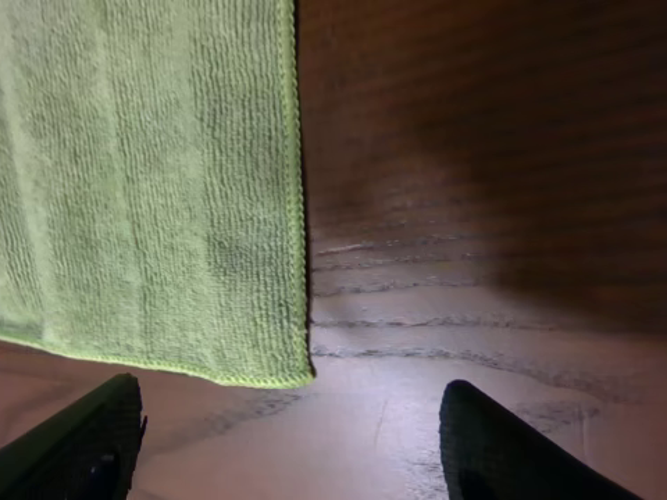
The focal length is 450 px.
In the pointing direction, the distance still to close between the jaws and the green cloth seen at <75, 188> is 9.0 cm.
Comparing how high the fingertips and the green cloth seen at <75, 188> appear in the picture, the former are lower.
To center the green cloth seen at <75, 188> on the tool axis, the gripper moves 8.0 cm to the left and 2.2 cm up.
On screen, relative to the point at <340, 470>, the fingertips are higher.
